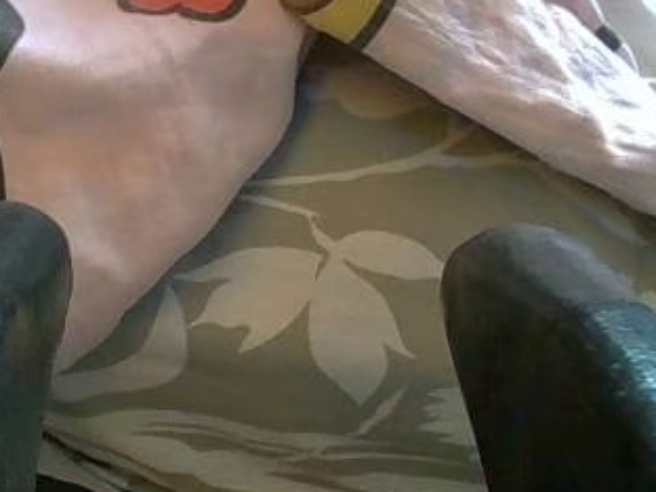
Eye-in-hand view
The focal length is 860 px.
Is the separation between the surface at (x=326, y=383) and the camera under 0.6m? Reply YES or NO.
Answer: YES
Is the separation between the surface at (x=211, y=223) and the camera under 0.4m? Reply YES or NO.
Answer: YES
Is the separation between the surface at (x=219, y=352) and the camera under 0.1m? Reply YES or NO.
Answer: NO
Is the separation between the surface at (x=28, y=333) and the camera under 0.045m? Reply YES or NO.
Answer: NO
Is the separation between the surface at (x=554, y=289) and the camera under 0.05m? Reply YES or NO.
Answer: NO
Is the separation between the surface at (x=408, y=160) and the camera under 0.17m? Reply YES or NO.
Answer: NO
